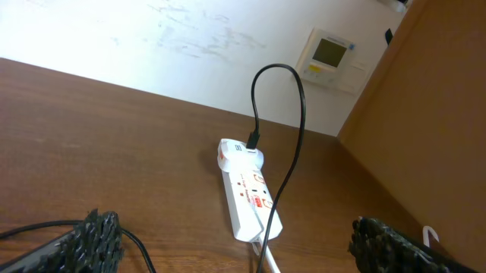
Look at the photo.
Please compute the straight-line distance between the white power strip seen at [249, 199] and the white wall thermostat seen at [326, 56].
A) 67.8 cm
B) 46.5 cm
B)
